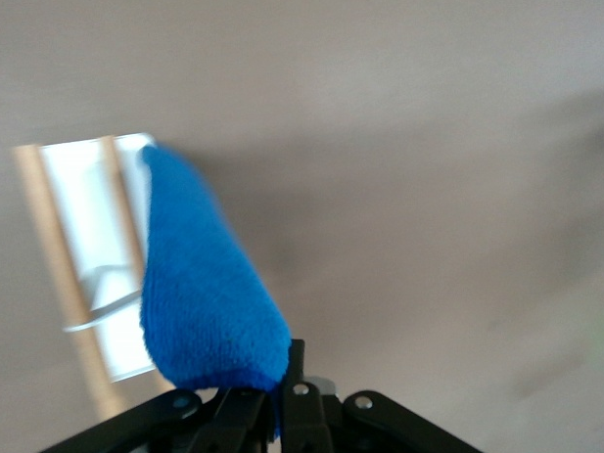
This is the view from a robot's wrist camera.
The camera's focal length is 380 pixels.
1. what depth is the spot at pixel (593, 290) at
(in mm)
693 mm
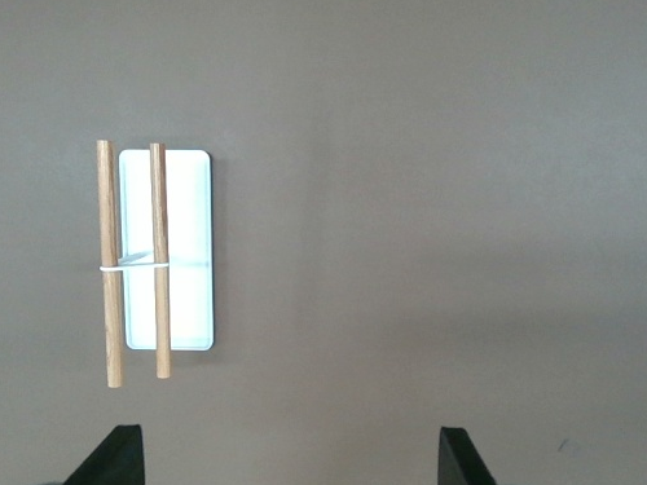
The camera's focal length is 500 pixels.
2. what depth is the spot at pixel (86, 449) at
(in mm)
622 mm
